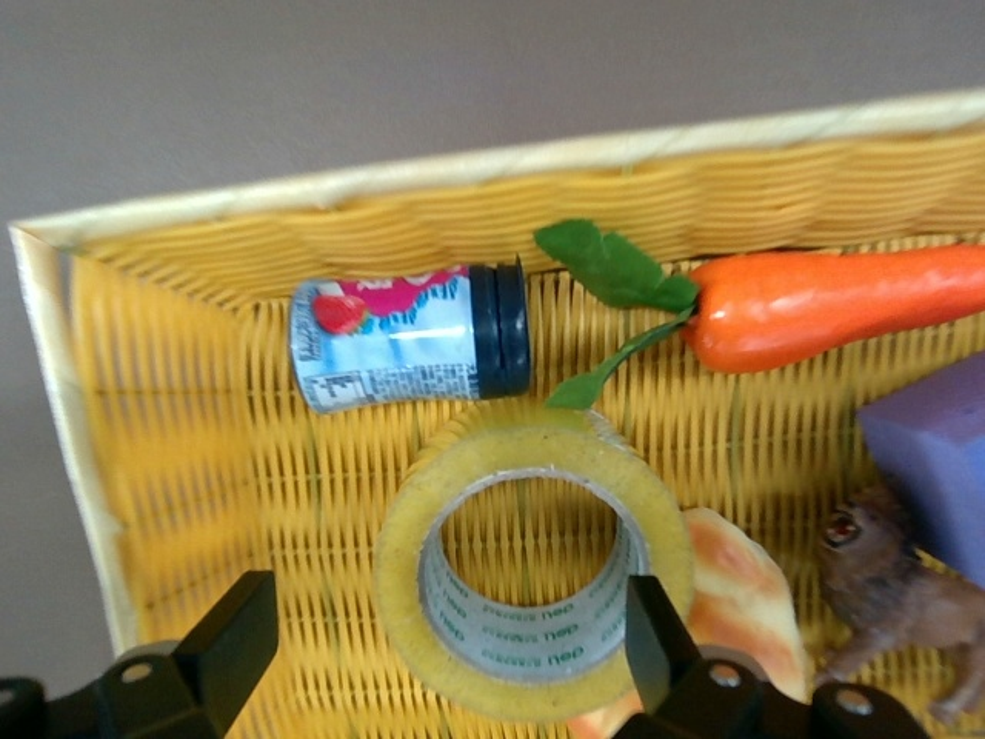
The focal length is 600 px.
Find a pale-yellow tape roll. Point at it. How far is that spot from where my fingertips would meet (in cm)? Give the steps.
Where the fingertips would meet: at (457, 588), depth ≈ 16.4 cm
Pale-yellow tape roll: at (548, 662), depth ≈ 22.2 cm
Ahead = object depth − fingertip depth = 22.2 − 16.4 = 5.8 cm
Right of the fingertips ≈ 3.0 cm
Down from the fingertips ≈ 4.9 cm
Straight-line distance = √(ahead² + right² + down²) = √(5.8² + 3.0² + 4.9²) = 8.2 cm
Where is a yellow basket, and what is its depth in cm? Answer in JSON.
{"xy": [207, 473], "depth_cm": 23.5}
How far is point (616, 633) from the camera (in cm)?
21.8
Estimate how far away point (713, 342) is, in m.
0.205
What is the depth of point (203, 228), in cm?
18.3
